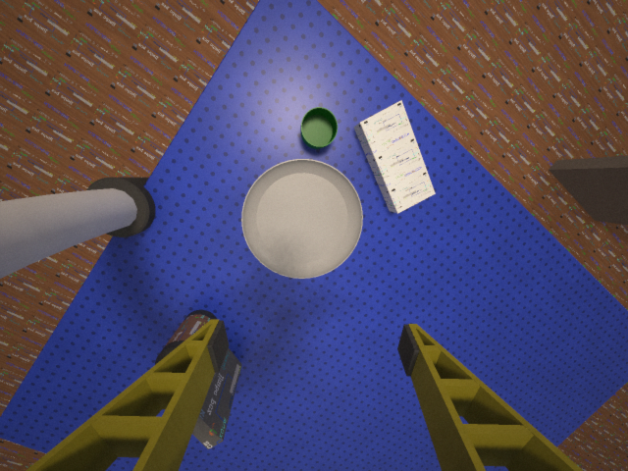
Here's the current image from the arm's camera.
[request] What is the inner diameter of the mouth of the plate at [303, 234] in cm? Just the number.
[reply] 19
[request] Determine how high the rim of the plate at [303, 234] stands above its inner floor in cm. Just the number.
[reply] 2
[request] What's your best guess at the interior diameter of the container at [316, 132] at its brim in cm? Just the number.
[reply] 5
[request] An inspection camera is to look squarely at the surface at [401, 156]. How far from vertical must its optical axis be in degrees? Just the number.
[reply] 0
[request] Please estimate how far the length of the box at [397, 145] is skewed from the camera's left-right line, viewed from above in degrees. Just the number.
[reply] 63
